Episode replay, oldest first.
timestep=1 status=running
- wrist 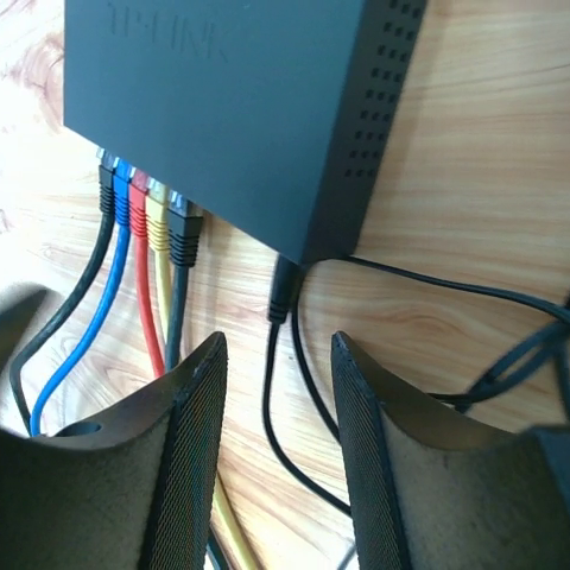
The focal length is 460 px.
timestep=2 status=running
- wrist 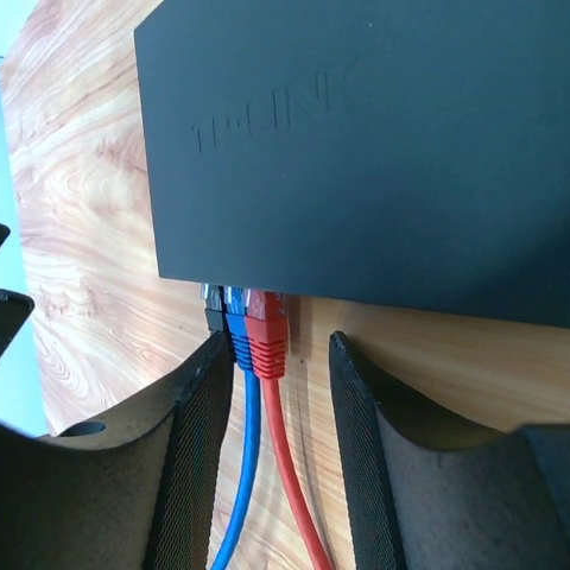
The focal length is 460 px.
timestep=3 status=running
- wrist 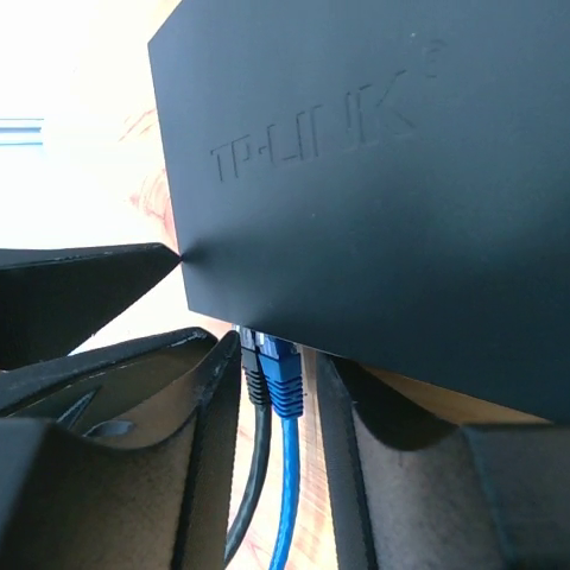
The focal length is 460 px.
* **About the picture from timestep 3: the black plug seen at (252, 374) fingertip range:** 1.8 centimetres
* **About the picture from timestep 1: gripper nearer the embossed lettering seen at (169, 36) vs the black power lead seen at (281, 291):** the black power lead
